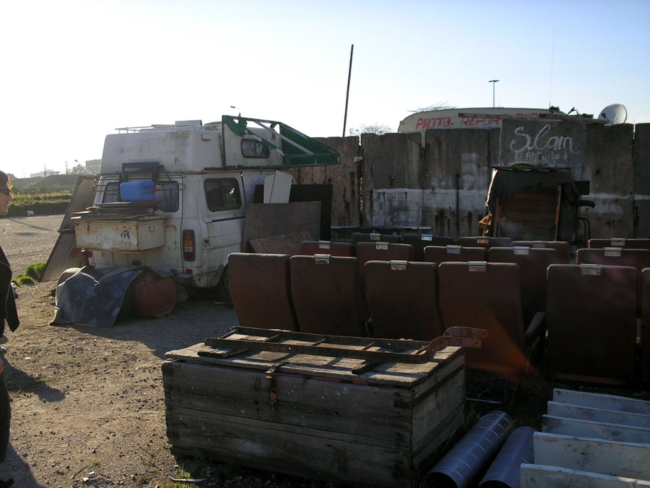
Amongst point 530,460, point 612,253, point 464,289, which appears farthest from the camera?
point 612,253

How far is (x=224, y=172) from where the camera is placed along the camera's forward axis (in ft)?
30.5

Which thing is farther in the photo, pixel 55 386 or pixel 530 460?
pixel 55 386

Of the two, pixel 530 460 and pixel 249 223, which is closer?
pixel 530 460

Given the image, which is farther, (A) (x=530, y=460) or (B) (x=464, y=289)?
(B) (x=464, y=289)

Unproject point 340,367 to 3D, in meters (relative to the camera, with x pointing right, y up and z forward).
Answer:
(0.10, -0.80, 3.66)

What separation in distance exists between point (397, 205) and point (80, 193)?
259 inches

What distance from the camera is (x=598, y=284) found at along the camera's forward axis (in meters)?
4.37

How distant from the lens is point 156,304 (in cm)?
823

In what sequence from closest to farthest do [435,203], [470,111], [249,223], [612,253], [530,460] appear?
[530,460], [612,253], [249,223], [435,203], [470,111]

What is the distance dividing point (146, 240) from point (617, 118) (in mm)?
11611

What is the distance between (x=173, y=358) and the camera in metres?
4.16

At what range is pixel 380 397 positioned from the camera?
3352mm

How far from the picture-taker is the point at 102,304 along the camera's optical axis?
317 inches

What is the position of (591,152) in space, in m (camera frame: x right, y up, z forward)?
(5.33, 1.82, 11.33)

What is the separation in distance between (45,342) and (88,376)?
1.62m

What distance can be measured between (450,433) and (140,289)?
18.2 ft

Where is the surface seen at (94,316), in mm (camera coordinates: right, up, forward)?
(-3247, -1021, 7992)

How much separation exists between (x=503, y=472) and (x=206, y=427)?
198 cm

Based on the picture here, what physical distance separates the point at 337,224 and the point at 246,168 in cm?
411

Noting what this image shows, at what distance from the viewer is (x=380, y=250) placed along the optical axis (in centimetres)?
630

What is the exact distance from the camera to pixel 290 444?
12.0ft

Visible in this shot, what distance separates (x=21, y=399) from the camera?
17.7ft
